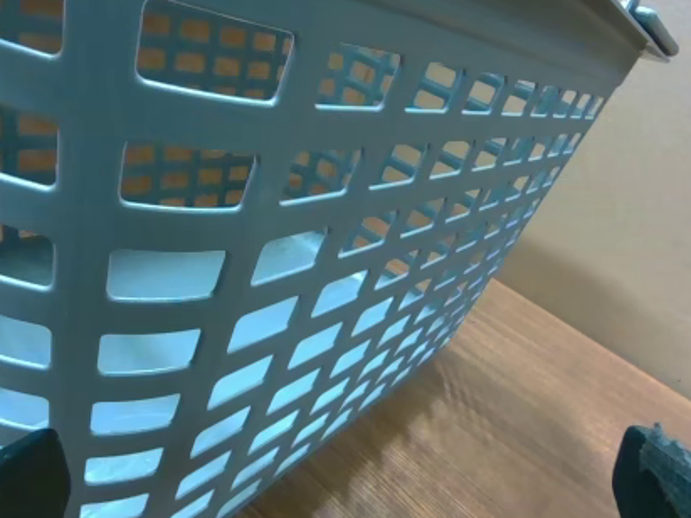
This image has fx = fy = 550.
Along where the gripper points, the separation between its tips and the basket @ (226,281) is 4.1 centimetres.
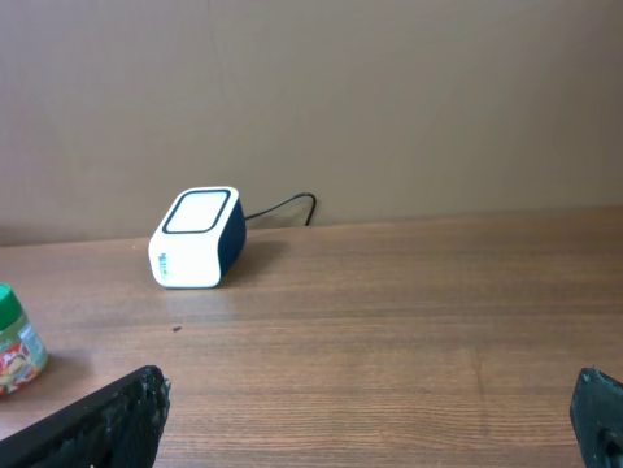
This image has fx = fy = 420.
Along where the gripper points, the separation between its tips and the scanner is 36.9 centimetres.
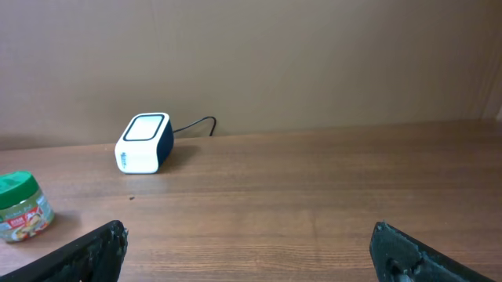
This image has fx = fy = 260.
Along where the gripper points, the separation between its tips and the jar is 20.6 centimetres.
